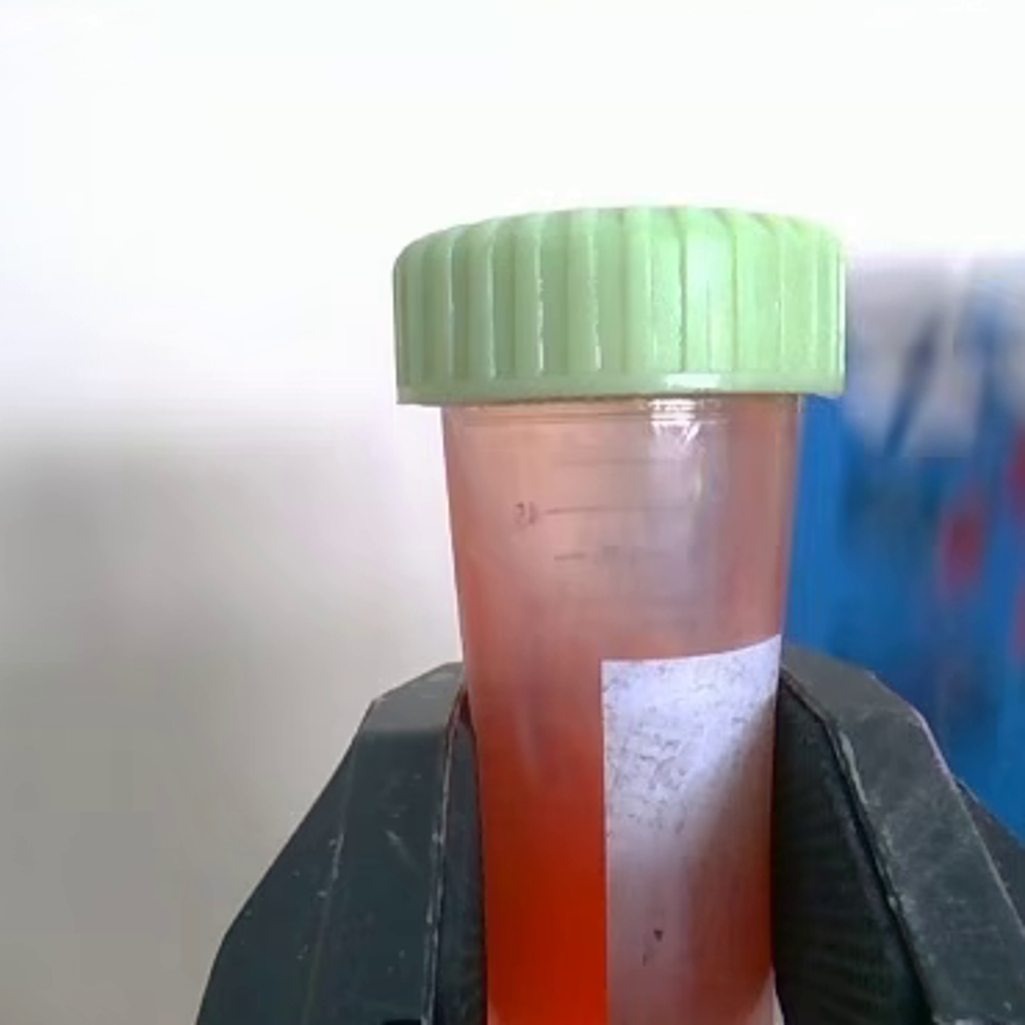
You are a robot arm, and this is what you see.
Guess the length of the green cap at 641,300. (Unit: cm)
3 centimetres

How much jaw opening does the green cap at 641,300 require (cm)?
1 centimetre

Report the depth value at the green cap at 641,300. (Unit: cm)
7 centimetres

